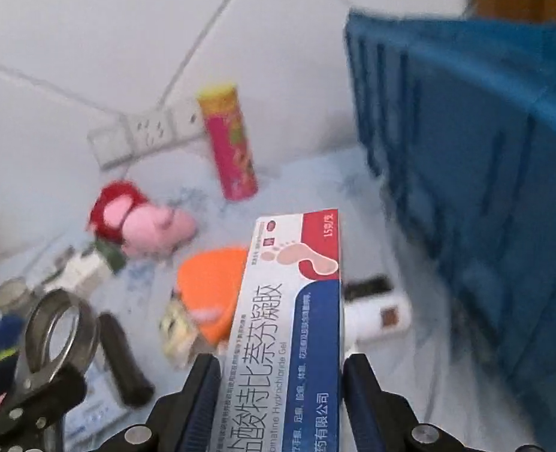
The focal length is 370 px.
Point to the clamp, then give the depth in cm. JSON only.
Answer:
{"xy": [56, 337], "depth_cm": 18.7}

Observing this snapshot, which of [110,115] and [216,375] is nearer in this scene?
[216,375]

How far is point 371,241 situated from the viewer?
1.714 ft

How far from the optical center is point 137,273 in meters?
0.551

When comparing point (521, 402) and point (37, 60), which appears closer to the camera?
point (521, 402)

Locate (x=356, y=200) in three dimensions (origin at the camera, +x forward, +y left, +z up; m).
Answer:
(0.610, -0.130, 0.044)

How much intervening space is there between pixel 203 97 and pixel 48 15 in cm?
34.7

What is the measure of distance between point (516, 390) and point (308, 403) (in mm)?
272

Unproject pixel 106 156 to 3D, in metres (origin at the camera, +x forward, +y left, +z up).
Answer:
(0.667, 0.334, 0.143)

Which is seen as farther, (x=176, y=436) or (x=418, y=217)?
(x=418, y=217)

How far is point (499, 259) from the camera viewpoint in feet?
0.774

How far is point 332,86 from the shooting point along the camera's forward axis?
718 millimetres

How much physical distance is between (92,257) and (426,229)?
0.496 m

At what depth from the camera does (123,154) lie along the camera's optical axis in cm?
67.6

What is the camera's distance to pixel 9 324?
43.3cm

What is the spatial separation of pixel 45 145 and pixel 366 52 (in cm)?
60.1

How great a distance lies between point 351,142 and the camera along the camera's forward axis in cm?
79.8

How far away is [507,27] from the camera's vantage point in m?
0.468
